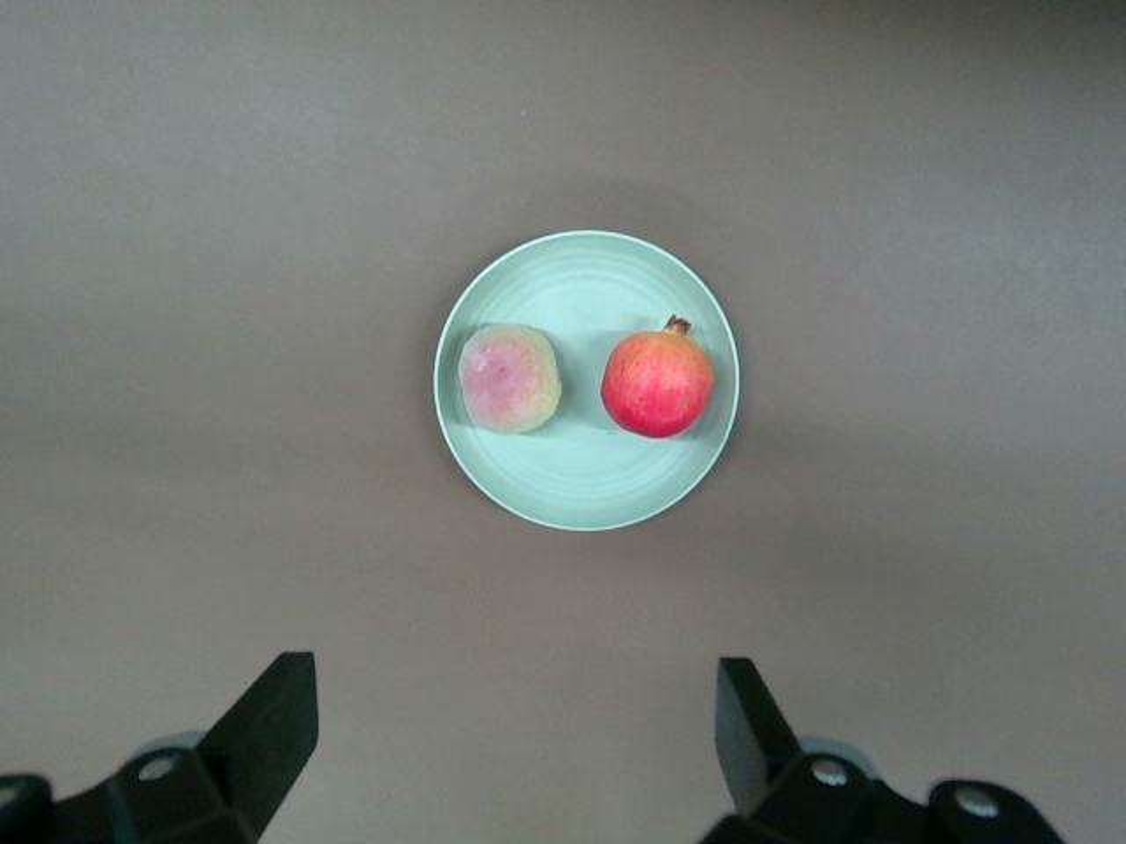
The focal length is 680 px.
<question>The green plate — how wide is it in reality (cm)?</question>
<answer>around 22.5 centimetres</answer>
